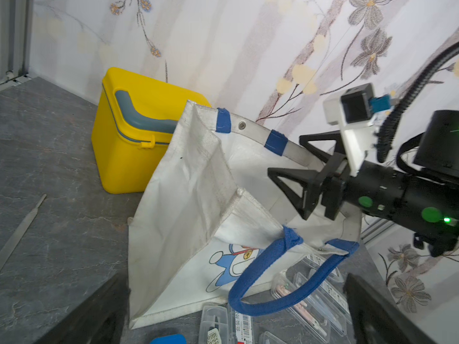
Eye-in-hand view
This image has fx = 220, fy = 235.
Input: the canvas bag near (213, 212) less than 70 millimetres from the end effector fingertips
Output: Nope
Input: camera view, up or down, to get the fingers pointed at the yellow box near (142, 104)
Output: Up
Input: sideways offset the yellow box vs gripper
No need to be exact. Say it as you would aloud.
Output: One hundred forty-five millimetres to the left
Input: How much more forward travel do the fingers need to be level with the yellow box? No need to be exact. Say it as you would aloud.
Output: Two hundred seventy-two millimetres
